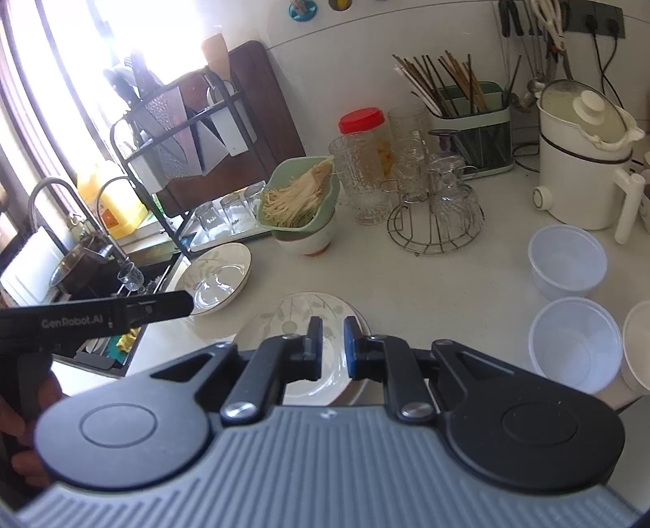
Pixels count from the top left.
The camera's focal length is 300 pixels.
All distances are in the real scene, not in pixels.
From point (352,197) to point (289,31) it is 368 mm.
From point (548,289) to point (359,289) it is 268 mm.
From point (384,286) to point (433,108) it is 331 mm.
